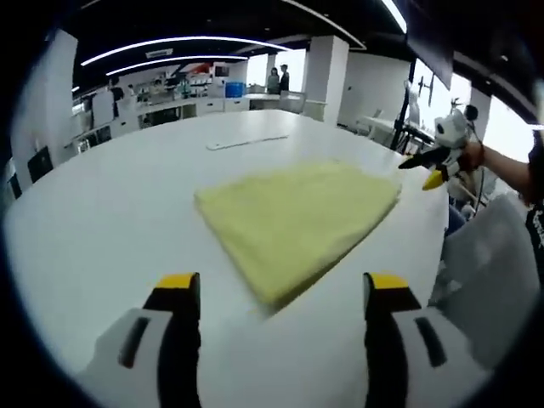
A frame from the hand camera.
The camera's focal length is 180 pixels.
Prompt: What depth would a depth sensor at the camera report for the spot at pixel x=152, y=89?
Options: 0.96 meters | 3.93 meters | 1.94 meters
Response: 3.93 meters

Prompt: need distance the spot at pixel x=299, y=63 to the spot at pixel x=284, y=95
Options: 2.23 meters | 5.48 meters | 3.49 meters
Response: 3.49 meters

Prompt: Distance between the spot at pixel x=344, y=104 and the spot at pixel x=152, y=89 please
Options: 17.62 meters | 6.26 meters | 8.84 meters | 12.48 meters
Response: 6.26 meters

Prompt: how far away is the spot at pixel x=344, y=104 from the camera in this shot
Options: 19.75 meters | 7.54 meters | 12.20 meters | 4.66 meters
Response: 4.66 meters

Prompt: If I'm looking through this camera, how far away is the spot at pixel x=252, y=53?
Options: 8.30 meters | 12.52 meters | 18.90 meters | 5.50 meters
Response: 5.50 meters

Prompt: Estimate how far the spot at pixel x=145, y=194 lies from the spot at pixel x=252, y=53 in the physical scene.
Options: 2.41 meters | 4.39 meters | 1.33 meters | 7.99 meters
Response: 7.99 meters

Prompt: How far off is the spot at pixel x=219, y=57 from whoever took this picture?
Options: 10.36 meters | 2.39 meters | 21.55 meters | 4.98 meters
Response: 4.98 meters

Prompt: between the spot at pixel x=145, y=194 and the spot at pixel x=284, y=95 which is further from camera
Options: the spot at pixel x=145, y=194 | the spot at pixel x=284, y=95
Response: the spot at pixel x=284, y=95

